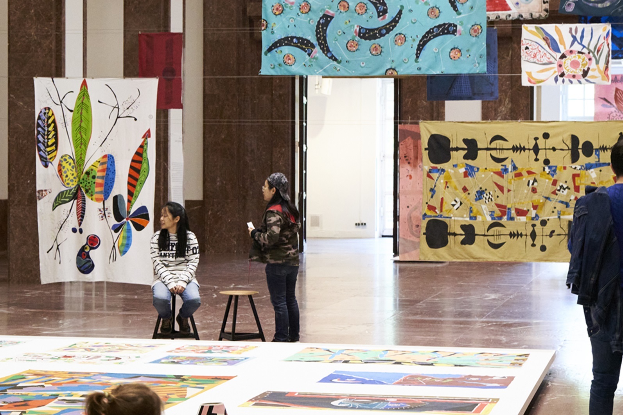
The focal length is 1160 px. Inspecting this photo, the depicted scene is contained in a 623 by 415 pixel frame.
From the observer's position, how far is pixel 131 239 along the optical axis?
13817mm

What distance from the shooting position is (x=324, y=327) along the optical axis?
11.6 metres

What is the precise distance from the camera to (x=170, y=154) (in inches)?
566

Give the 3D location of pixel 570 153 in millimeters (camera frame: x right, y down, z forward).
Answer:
(3164, -657, 14161)

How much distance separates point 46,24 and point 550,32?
6.69 m

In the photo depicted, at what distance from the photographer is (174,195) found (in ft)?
46.7

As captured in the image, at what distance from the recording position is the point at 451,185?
14625mm

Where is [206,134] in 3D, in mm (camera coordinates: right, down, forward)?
(-1904, -1320, 21046)

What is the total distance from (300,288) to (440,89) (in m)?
3.26

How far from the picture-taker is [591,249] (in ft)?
18.6

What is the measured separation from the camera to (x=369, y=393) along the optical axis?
7161 millimetres

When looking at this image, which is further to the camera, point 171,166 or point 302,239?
point 302,239

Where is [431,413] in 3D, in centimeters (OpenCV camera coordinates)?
(68, 117, 656)

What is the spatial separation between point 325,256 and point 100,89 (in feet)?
26.5

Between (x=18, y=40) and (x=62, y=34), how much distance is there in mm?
618

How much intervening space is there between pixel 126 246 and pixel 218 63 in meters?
7.25

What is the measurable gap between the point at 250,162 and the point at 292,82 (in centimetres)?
173

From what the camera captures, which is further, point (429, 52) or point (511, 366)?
point (429, 52)

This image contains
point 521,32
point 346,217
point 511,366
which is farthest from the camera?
point 346,217

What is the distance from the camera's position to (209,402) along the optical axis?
6.63 m

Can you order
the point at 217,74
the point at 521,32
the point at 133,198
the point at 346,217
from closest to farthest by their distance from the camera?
the point at 133,198, the point at 521,32, the point at 217,74, the point at 346,217

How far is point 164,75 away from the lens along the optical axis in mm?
15510

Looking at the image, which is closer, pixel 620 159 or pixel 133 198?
pixel 620 159
